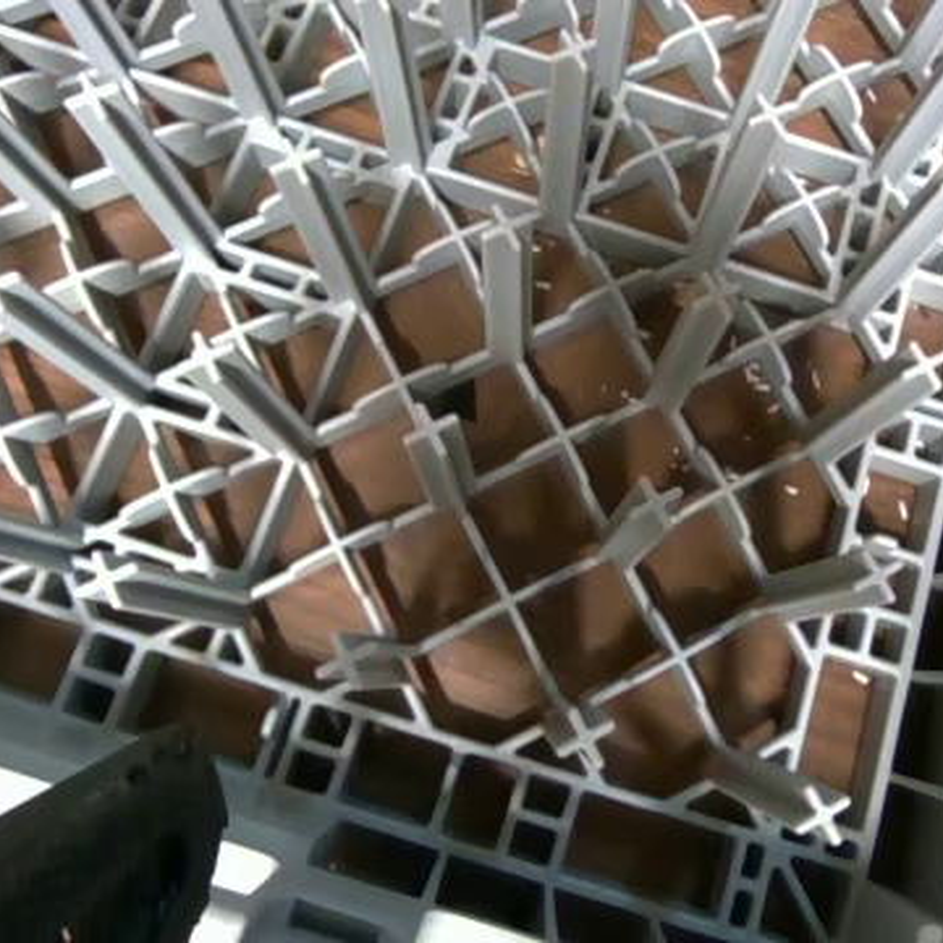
(1) Lateral shift needed to align the end effector with the dish rack at (525, 394)?
Solution: Left: 20 millimetres
(2) 470 millimetres forward along the gripper axis — would that still leave it short of the dish rack at (525, 394)? Yes or no?
Solution: No
